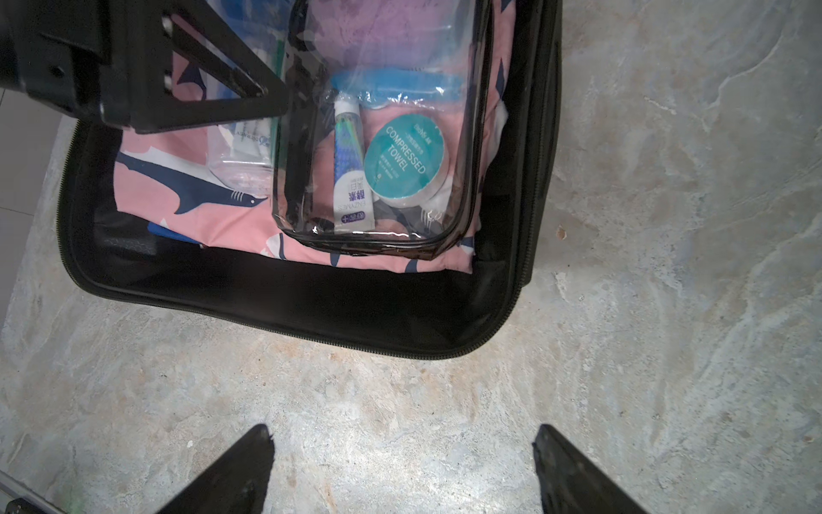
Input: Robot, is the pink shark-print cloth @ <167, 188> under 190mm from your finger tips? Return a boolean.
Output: False
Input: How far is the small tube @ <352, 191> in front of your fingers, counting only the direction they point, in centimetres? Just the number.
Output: 16.8
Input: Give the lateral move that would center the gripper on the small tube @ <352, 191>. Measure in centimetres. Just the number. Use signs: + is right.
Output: -3.1
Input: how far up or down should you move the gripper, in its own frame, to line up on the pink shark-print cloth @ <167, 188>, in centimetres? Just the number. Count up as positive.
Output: 4.0
